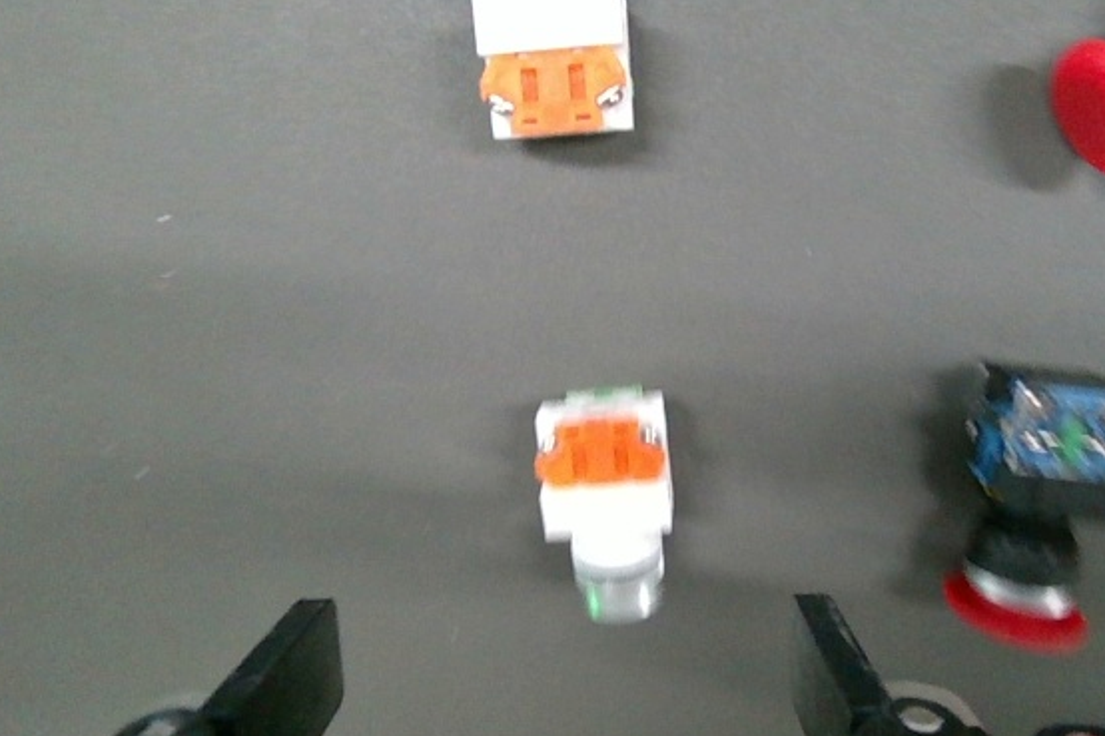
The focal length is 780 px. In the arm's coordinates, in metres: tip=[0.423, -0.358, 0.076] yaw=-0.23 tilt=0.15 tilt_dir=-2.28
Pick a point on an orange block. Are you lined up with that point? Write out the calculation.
Orange block: at (605, 503)
Where the gripper would land: (593, 532)
Gap right in the picture ≈ 0.003 m
Gap up in the picture ≈ 0.008 m
Picture right, in the arm's axes = (cos(yaw), sin(yaw)) = (cos(-0.23), sin(-0.23)) = (0.974, -0.228)
Picture up, in the arm's axes = (-sin(yaw), cos(yaw)) = (0.228, 0.974)
Move = gap right × picture right + gap up × picture up = 0.003 × (0.974, -0.228) + 0.008 × (0.228, 0.974) = (0.005, 0.007) m
New position = tip + move = (0.423, -0.358) + (0.005, 0.007) = (0.428, -0.351) m
Length of the move = √(0.005² + 0.007²) = 0.009 m
Lined up (within 0.02 m)? 0.009 < 0.02, so yes
